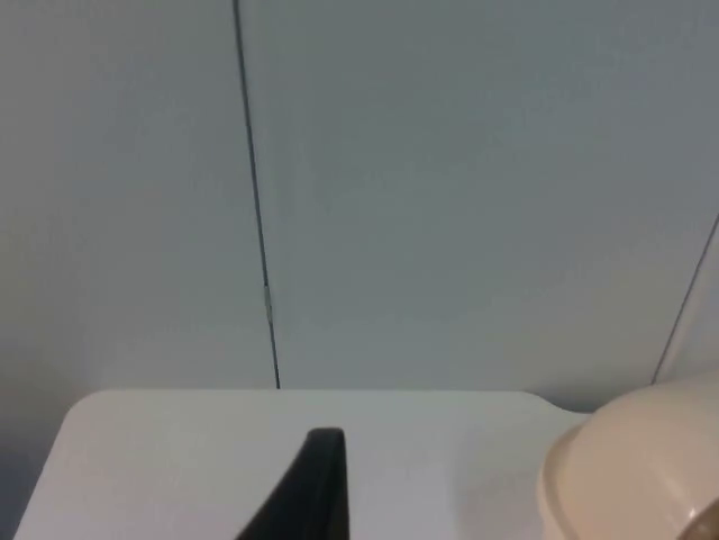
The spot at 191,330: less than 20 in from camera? no
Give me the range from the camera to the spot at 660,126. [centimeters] 54.1 cm
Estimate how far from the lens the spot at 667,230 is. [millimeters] 604 mm
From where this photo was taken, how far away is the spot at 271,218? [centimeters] 59.7 cm
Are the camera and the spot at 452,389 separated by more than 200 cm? no
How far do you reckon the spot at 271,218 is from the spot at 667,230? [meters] 0.345 m
